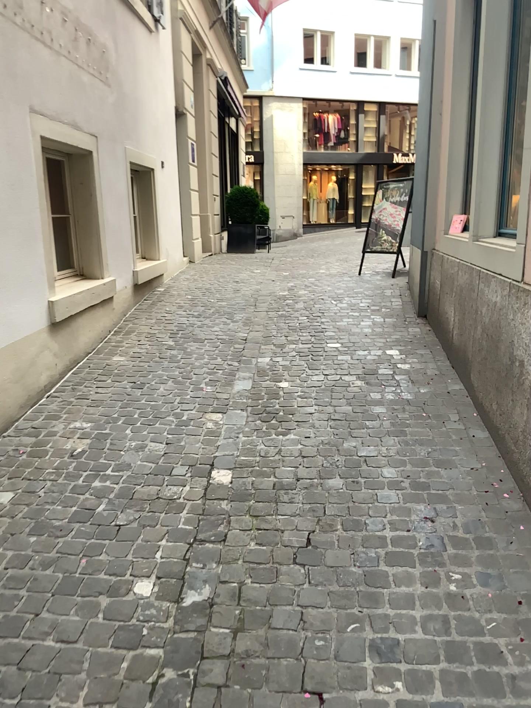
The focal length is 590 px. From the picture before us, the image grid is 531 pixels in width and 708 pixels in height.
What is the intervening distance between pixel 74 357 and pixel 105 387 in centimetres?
53

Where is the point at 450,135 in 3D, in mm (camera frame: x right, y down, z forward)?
(1435, -1621, 4527)

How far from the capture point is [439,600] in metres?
1.99

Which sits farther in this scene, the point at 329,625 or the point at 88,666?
the point at 329,625

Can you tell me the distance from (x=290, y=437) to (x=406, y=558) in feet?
3.63

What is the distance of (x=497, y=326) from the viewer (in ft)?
9.54

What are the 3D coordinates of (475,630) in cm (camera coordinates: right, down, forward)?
(67, 90, 186)

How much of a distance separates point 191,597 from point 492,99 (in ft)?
10.7

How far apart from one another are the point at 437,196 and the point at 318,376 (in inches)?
76.4

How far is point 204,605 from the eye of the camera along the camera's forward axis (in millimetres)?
2029

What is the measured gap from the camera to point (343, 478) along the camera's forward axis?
276cm

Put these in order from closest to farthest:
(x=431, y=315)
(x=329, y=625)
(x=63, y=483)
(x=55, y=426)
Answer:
1. (x=329, y=625)
2. (x=63, y=483)
3. (x=55, y=426)
4. (x=431, y=315)

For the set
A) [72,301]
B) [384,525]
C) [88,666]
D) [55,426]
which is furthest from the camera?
[72,301]

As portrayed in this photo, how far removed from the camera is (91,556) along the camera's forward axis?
228 cm

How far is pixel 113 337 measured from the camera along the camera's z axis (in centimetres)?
493

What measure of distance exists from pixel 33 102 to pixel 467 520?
3.43 metres

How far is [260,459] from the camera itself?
9.78 ft

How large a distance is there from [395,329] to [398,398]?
1.47 metres

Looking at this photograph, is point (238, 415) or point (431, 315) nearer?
point (238, 415)

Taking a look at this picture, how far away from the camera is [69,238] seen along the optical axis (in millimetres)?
4719

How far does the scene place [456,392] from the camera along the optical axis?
361 centimetres

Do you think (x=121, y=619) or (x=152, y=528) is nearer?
(x=121, y=619)

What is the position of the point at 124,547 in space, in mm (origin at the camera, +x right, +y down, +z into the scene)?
(-555, 799, 2334)
